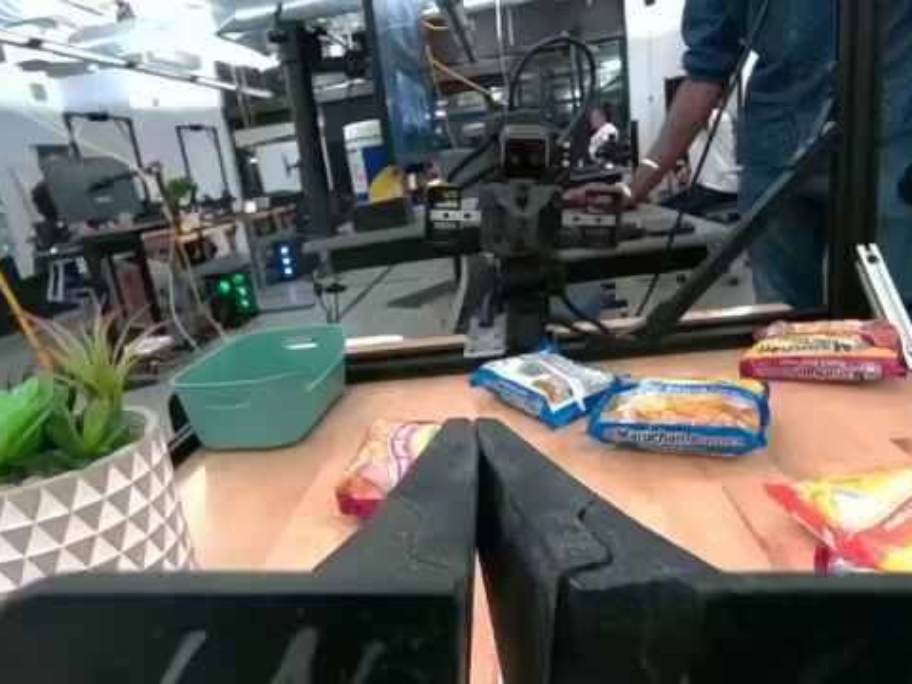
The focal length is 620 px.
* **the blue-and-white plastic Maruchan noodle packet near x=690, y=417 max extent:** 13.3cm
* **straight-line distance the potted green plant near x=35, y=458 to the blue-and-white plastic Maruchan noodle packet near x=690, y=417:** 44.5cm
